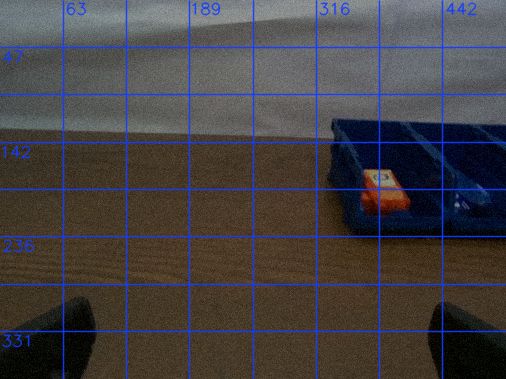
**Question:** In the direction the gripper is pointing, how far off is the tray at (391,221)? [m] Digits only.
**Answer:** 0.249

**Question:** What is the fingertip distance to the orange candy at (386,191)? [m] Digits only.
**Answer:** 0.324

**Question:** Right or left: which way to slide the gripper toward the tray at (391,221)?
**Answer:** right

